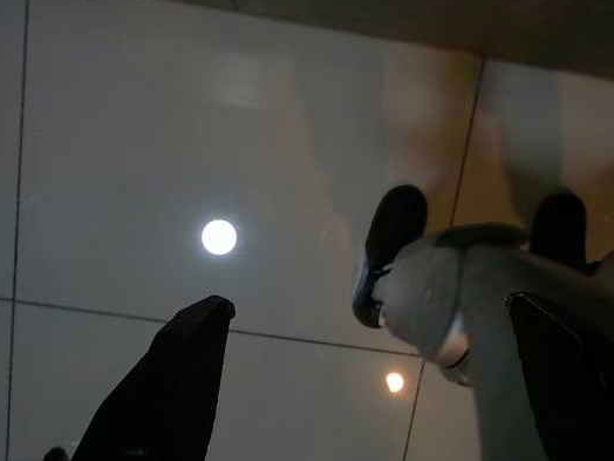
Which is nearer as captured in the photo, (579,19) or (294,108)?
(579,19)

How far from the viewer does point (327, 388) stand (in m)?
0.664

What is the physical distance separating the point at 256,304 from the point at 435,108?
1.134 feet

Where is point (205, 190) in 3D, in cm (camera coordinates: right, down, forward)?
(-13.0, -5.1, 62.9)

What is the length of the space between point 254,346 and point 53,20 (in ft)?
1.563

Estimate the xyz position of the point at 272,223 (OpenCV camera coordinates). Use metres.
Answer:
(-0.044, -0.009, 0.631)

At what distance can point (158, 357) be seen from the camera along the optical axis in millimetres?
81

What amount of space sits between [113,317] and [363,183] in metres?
0.380

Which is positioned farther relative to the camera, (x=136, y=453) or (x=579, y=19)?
(x=579, y=19)

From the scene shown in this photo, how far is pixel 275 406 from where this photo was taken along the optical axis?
2.189 feet

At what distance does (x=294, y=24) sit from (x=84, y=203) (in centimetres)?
35.0

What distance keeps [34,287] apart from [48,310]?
34 millimetres

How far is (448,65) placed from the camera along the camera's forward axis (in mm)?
595

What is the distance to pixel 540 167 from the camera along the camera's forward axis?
0.613 meters

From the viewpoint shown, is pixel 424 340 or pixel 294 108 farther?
pixel 294 108

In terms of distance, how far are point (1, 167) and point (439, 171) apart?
1.825 ft

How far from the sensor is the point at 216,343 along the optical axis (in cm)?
10.0

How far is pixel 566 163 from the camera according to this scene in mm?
612

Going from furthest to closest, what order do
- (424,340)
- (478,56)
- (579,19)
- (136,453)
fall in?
(478,56) → (579,19) → (424,340) → (136,453)

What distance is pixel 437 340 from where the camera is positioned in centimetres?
27.8

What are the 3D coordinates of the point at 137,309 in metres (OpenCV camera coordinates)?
(-0.227, 0.106, 0.655)

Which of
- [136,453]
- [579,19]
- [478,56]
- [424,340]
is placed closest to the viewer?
[136,453]

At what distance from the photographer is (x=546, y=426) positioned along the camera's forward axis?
8.9cm
